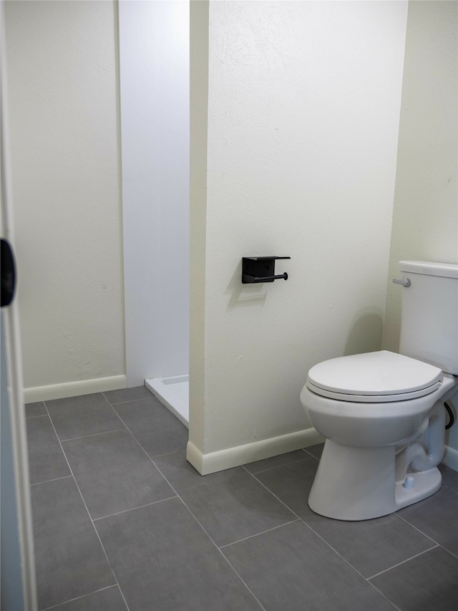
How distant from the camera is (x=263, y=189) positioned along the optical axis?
1.77 metres

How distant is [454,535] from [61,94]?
242 cm

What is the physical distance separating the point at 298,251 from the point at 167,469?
3.22ft

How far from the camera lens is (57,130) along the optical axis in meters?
2.34

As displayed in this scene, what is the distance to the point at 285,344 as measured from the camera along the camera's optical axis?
195 cm

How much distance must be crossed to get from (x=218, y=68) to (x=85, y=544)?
1.54 metres

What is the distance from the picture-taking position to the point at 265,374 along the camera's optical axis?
1.92 meters

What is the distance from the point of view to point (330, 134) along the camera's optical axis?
1.88 metres

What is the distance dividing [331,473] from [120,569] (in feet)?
2.35

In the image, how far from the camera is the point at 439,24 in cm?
186

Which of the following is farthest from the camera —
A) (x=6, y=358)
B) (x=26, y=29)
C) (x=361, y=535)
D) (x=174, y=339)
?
(x=174, y=339)

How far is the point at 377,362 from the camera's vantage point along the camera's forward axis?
1749 millimetres

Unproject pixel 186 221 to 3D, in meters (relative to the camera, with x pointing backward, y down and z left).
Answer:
(-2.70, -0.46, 0.24)

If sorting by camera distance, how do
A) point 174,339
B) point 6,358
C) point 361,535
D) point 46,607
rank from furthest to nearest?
1. point 174,339
2. point 361,535
3. point 46,607
4. point 6,358

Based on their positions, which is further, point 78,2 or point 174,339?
point 174,339

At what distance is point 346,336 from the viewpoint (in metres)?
2.11

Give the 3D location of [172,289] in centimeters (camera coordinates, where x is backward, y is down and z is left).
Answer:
(-273, -9, 31)

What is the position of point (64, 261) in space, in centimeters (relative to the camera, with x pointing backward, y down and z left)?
(-247, -22, 83)

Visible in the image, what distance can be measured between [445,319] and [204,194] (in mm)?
972

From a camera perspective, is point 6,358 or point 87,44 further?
point 87,44

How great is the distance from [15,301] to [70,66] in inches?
80.4

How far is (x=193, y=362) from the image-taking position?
186 cm

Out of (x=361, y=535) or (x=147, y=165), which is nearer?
(x=361, y=535)
